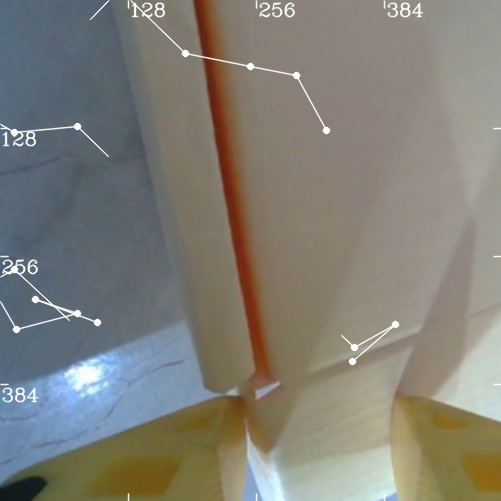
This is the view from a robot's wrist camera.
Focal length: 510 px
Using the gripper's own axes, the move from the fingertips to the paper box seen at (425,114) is 2 cm right, 6 cm up and 1 cm forward.
